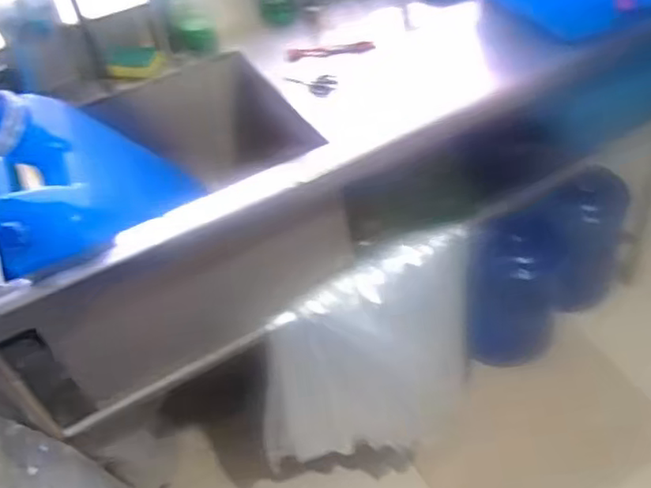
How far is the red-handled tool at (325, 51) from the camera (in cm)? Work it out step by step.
Edge pixels: (286, 56), (374, 45)
Actual size parallel to the image plane ~ 18.0 cm
Size in pixels = sqrt((374 - 286)**2 + (56 - 45)**2) = 89 px
Focal length ~ 640 px
Distance from the camera = focal length * actual size / size in pixels = 640 * 18.0 / 89 = 129.4 cm
